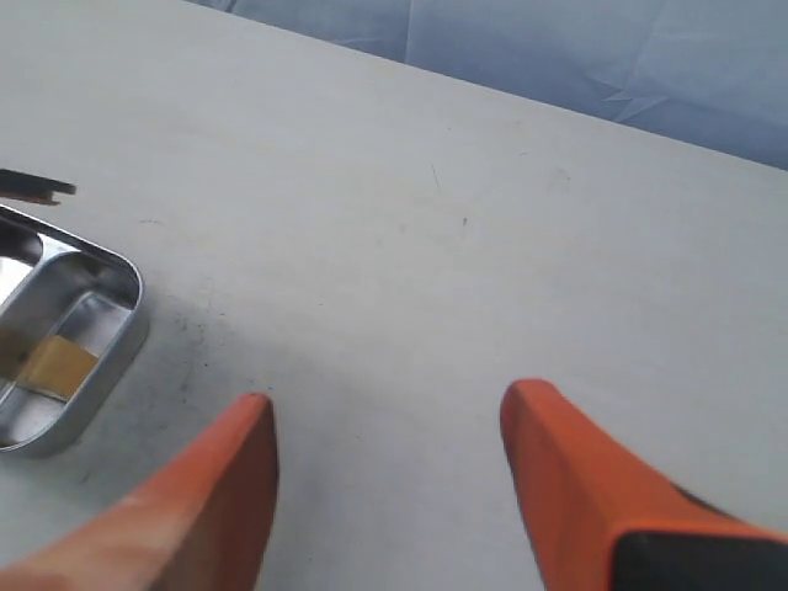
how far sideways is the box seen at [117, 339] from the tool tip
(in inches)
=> 7.0 in left
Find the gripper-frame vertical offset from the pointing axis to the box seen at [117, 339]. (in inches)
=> 4.3 in down
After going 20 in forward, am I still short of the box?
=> nope
